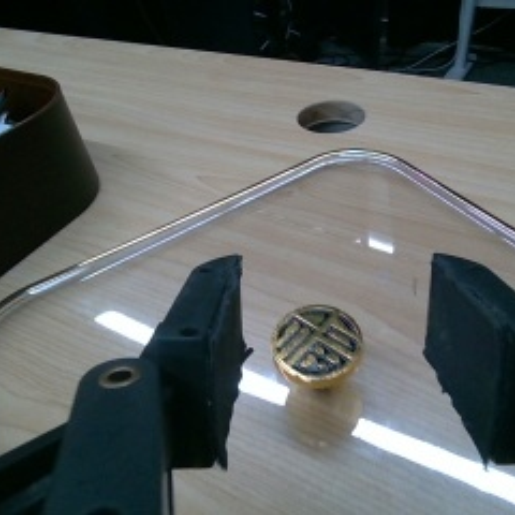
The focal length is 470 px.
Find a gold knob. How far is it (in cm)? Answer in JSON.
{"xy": [318, 346], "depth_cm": 16.4}
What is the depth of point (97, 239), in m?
0.263
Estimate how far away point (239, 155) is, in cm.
31.5
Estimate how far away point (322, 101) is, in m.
0.362
